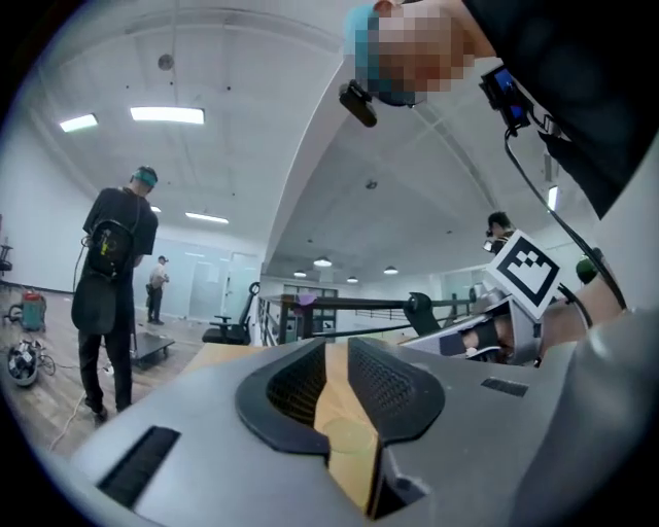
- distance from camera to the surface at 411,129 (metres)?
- 1.730 metres
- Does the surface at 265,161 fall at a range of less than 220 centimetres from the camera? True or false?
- false
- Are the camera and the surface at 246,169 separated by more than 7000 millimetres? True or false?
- false
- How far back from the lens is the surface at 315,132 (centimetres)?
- 100.5 centimetres
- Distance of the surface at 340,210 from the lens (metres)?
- 3.605 metres
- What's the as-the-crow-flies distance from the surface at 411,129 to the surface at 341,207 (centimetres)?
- 213.3 centimetres
